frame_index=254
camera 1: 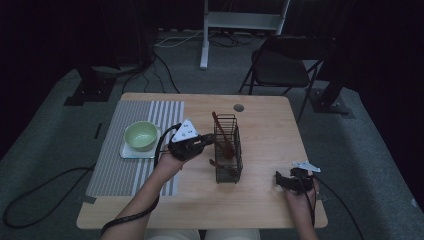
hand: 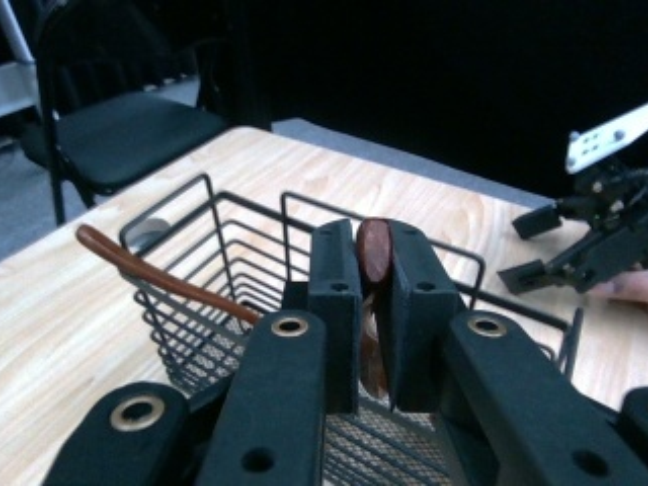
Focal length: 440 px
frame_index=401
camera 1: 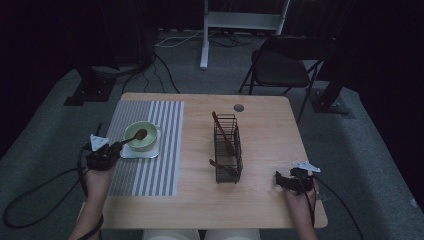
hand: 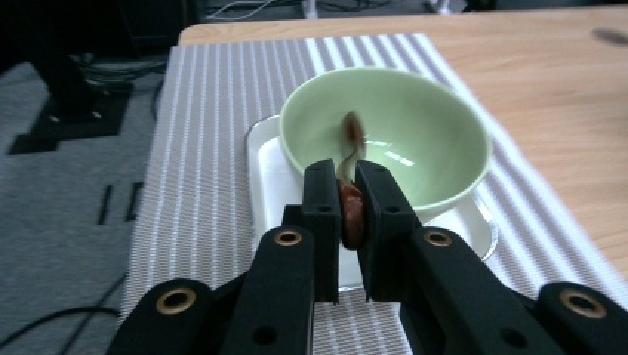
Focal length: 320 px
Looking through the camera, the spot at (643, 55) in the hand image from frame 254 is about 88 centimeters away.
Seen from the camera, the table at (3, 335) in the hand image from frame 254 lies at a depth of 35 centimeters.
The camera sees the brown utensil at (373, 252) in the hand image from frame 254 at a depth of 10 centimeters.
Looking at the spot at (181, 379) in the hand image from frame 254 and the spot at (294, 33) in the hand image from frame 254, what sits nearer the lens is the spot at (181, 379) in the hand image from frame 254.
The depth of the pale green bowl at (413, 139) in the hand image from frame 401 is 24 centimeters.
